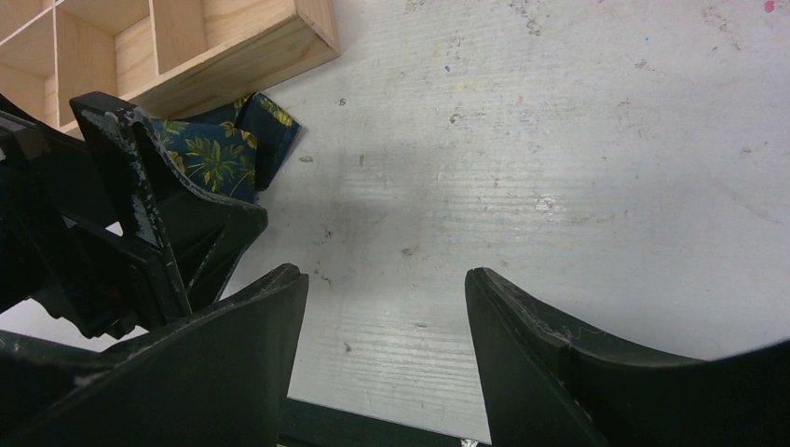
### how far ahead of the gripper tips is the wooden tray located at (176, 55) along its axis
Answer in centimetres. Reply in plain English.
I'd say 19.1cm.

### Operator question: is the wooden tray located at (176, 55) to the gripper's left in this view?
Yes

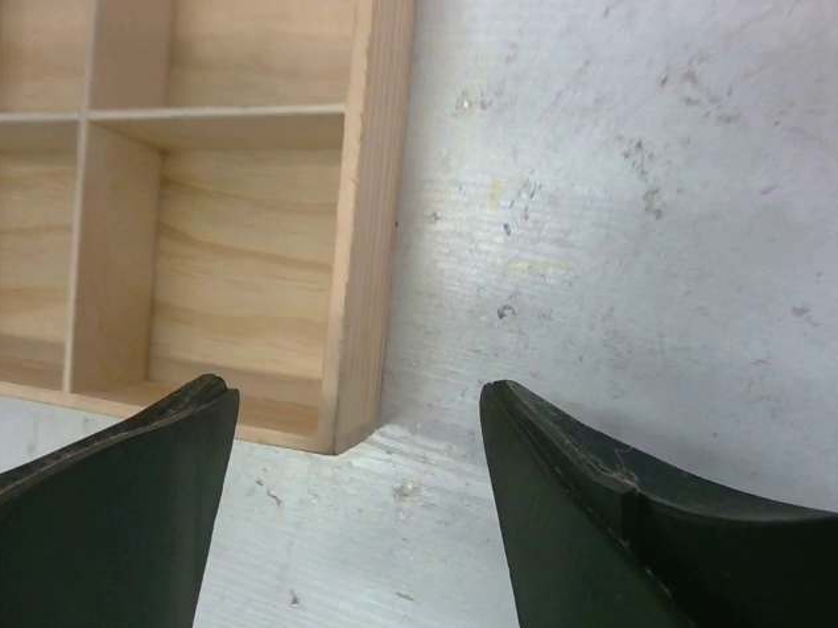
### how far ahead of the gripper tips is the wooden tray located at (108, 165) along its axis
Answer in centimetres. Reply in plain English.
I'd say 11.2cm.

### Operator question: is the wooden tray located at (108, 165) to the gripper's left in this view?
Yes

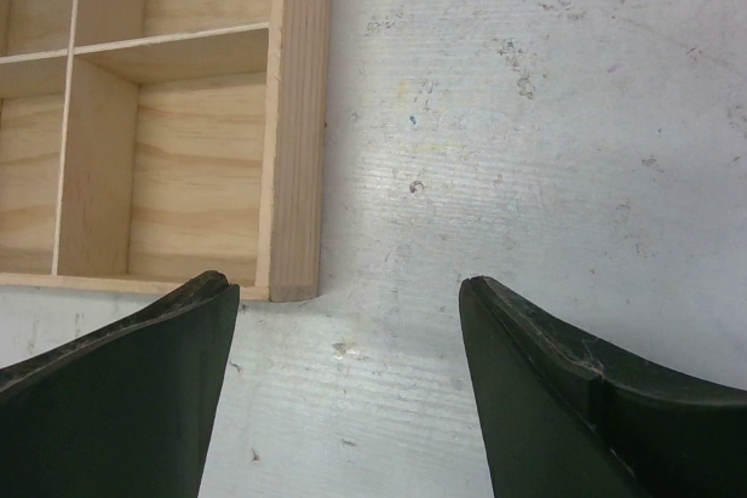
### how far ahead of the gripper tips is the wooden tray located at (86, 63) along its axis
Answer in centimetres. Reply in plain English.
I'd say 14.1cm.

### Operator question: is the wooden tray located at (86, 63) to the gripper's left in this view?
Yes

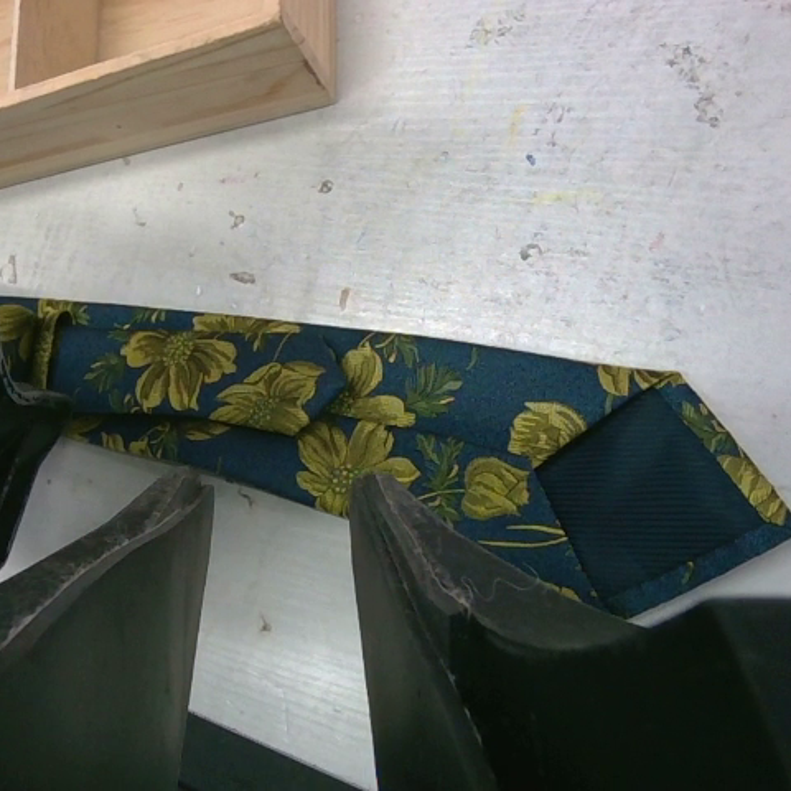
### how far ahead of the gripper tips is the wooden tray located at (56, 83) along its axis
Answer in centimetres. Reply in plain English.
I'd say 16.9cm.

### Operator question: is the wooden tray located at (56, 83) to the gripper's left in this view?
Yes

